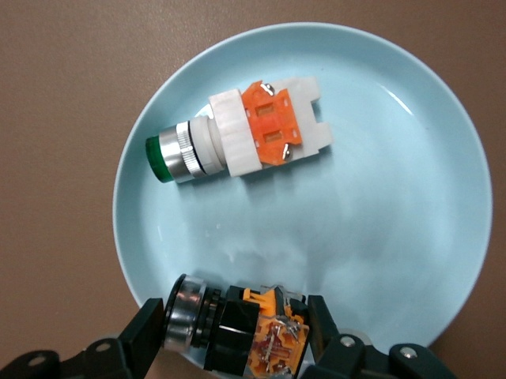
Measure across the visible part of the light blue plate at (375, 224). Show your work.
Real size ≈ 18.2 cm
Edge pixels: (127, 143), (491, 213)
Apparent size = √((491 − 127)² + (213 − 143)²) = 371 px
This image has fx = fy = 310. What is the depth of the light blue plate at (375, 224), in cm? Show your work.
Depth = focal length × real size ÷ apparent size = 310 × 18.2 ÷ 371 = 15.2 cm
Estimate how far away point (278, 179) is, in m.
0.160
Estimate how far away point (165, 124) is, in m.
0.154
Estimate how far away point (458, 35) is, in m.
0.154
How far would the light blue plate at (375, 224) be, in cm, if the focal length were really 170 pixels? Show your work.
Depth = focal length × real size ÷ apparent size = 170 × 18.2 ÷ 371 = 8.3 cm
